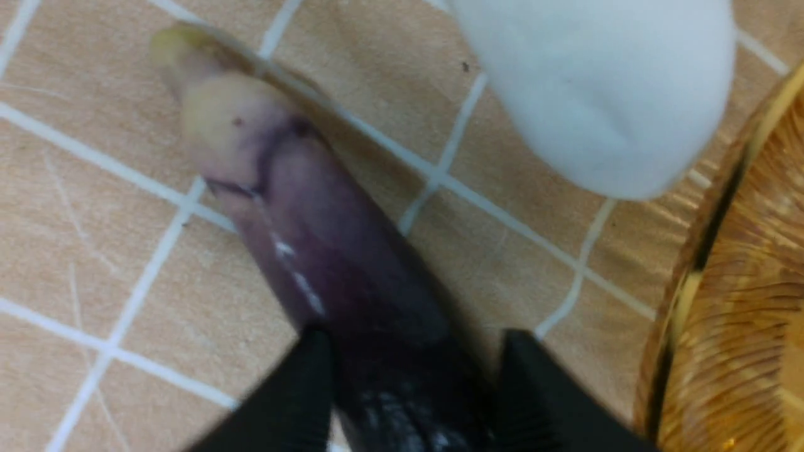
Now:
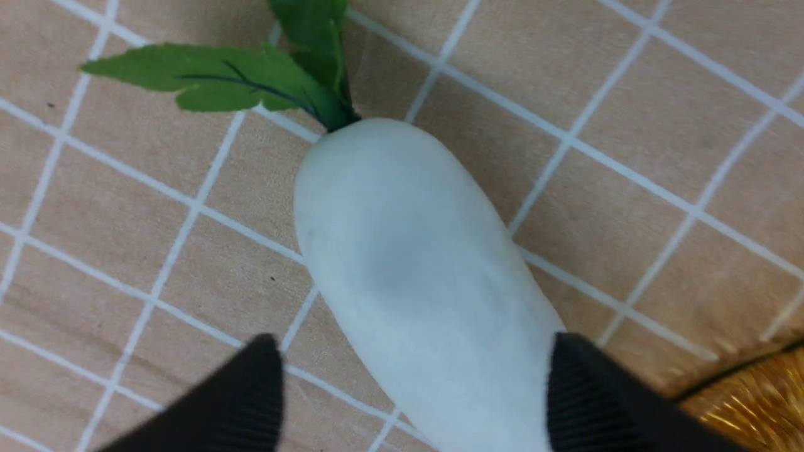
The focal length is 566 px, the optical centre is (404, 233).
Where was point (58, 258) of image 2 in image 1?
out of view
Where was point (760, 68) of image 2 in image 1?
out of view
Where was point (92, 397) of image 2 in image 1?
out of view
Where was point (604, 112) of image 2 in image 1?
out of view
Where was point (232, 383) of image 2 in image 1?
on the gripper
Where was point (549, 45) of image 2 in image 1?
out of view
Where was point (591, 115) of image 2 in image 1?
out of view
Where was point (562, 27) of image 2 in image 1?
out of view
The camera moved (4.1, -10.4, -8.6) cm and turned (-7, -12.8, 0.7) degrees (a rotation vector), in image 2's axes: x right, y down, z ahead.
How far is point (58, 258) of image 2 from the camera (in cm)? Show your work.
Match in image 1: out of view, so can't triangulate
Depth by eye ~ 20.4 cm
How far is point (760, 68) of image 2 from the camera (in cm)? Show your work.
Match in image 1: out of view, so can't triangulate
Depth by eye ~ 18.5 cm
